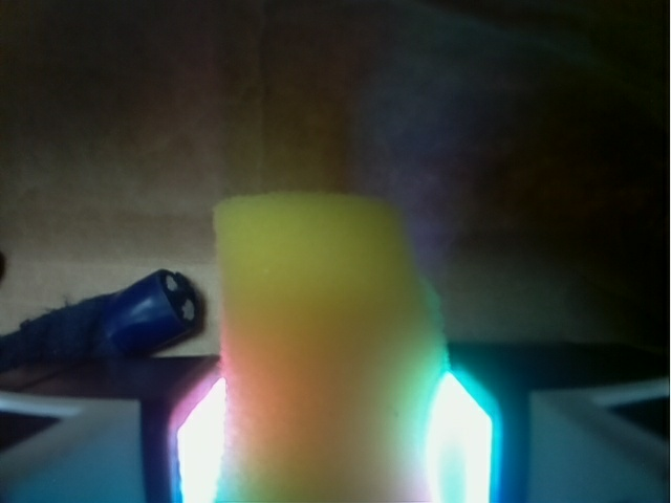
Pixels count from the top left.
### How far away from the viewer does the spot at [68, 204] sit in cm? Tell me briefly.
6.5 cm, roughly.

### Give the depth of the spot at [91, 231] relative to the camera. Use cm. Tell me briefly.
Around 6.5 cm.

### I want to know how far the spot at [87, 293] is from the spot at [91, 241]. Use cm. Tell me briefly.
Somewhere around 1.0 cm.

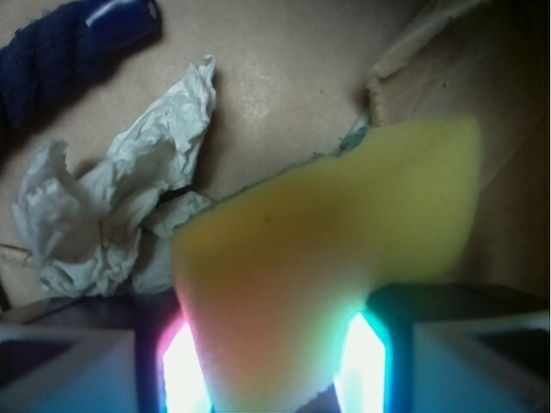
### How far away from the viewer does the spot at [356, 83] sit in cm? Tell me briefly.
6.7 cm, roughly.

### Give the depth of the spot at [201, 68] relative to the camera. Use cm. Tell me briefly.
Around 6.3 cm.

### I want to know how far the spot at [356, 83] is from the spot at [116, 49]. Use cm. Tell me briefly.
Somewhere around 5.6 cm.

